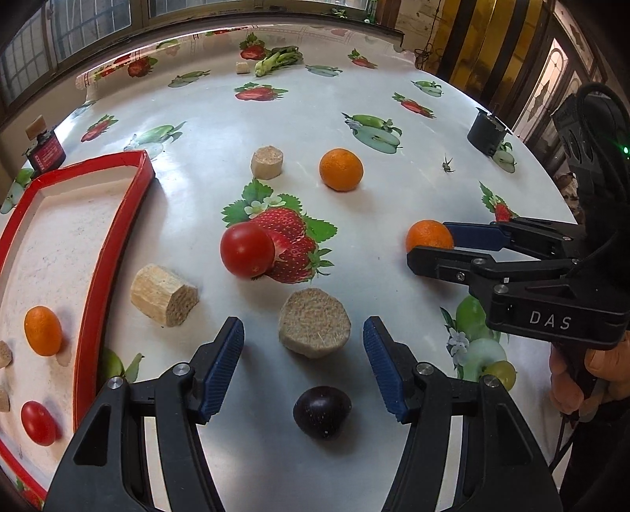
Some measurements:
the spot at pixel [126, 242] vs the spot at pixel [349, 52] closest: the spot at pixel [126, 242]
the spot at pixel [145, 382] camera range: 6.8 cm
the spot at pixel [351, 305] distance from lens: 14.3 cm
